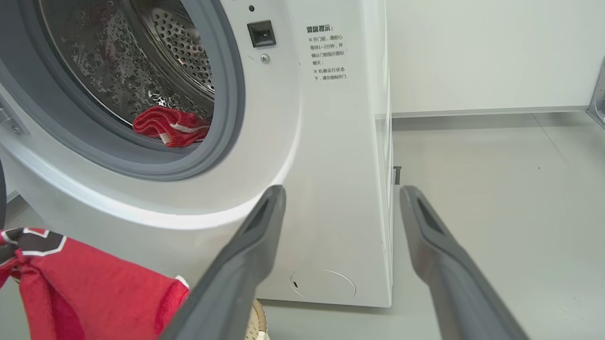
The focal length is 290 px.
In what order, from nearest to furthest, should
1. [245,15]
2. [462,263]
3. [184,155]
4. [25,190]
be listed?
[462,263] < [245,15] < [184,155] < [25,190]

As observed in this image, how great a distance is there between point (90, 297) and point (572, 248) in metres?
0.692

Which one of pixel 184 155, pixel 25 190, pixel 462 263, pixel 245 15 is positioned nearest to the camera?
pixel 462 263

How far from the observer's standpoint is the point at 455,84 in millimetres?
759

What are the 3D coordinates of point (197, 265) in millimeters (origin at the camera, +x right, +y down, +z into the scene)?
(-164, 150, 479)

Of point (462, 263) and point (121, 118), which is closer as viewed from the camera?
point (462, 263)

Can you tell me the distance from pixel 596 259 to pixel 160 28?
0.952 m

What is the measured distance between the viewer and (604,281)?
42.4 cm

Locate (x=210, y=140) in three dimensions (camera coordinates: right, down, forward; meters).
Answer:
(-0.101, -0.033, 0.332)

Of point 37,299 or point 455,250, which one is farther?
point 37,299

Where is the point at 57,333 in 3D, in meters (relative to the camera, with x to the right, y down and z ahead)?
(-0.158, 0.105, 0.196)

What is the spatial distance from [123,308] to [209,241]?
20.7 centimetres

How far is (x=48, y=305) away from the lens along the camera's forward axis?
19.1 centimetres

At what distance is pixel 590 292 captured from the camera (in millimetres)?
418

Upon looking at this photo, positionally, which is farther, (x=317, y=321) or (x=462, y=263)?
(x=317, y=321)

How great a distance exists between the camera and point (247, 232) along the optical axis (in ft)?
0.284

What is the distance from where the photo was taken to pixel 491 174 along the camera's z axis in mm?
671

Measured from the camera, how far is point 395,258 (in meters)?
0.548

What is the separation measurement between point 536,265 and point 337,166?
0.451 meters

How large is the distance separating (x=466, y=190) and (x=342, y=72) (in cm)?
55.6

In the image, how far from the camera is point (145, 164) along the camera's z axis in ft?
1.294

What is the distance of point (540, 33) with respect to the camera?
0.621 m

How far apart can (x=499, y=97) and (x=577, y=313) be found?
1.830 feet
